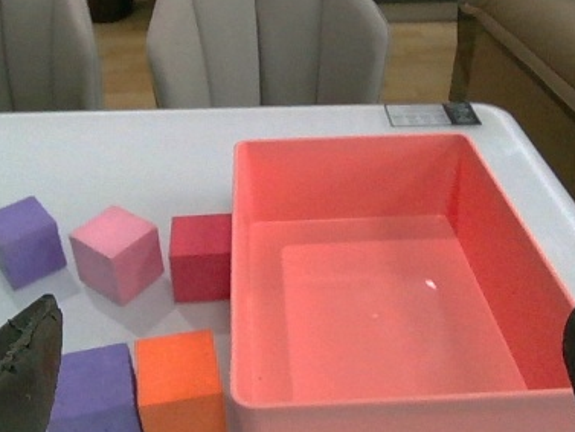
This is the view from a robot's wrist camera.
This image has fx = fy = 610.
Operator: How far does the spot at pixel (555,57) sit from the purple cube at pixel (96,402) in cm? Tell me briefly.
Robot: About 124.7cm, straight-line.
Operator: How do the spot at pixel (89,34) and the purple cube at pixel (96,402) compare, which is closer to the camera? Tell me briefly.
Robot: Looks like the purple cube at pixel (96,402).
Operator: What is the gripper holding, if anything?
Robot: Nothing that can be seen.
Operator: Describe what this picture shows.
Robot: A white table holds an empty pinkish-red open bin with several coloured blocks to its left, and grey chair backs stand behind the table.
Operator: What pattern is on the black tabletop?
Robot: The tabletop is white and looks plain, apart from a label near its far edge.
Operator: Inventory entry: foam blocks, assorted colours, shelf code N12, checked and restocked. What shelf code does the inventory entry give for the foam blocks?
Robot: N12
